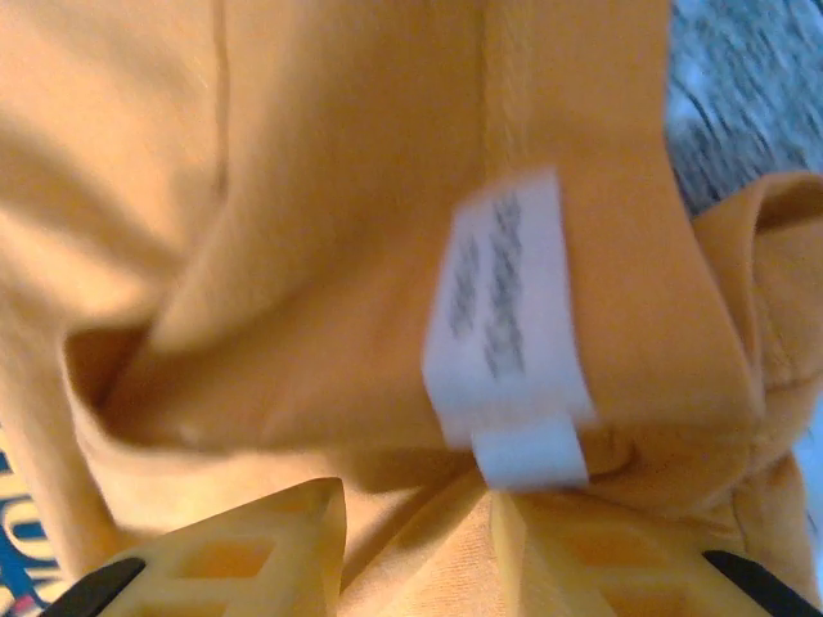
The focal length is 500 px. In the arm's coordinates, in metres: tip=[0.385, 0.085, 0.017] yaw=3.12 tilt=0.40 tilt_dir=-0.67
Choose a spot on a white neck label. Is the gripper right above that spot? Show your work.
White neck label: pixel (504, 264)
Going straight down, the gripper lands at: (421, 499)
Offset right in the picture ≈ 0.015 m
Offset up in the picture ≈ 0.045 m
Picture right, in the arm's axes = (cos(yaw), sin(yaw)) = (cos(3.12), sin(3.12)) = (-1.000, 0.022)
Picture up, in the arm's axes = (-sin(yaw), cos(yaw)) = (-0.022, -1.000)
Move = offset right × picture right + offset up × picture up = 0.015 × (-1.000, 0.022) + 0.045 × (-0.022, -1.000) = (-0.016, -0.045) m
Target = tip + move = (0.385, 0.085) + (-0.016, -0.045) = (0.369, 0.040) m
Length of the move = √((-0.016)² + (-0.045)²) = 0.048 m
Lined up (within 0.02 m)? 0.048 ≥ 0.02, so no
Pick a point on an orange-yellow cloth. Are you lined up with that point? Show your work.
Orange-yellow cloth: pixel (235, 179)
Going straight down, the gripper lands at: (421, 499)
Offset right in the picture ≈ -0.034 m
Offset up in the picture ≈ 0.059 m
Picture right, in the arm's axes = (cos(yaw), sin(yaw)) = (cos(3.12), sin(3.12)) = (-1.000, 0.022)
Picture up, in the arm's axes = (-sin(yaw), cos(yaw)) = (-0.022, -1.000)
Move = offset right × picture right + offset up × picture up = -0.034 × (-1.000, 0.022) + 0.059 × (-0.022, -1.000) = (0.033, -0.060) m
Target = tip + move = (0.385, 0.085) + (0.033, -0.060) = (0.418, 0.025) m
Length of the move = √(0.033² + (-0.060)²) = 0.068 m
Lined up (within 0.02 m)? 0.068 ≥ 0.02, so no
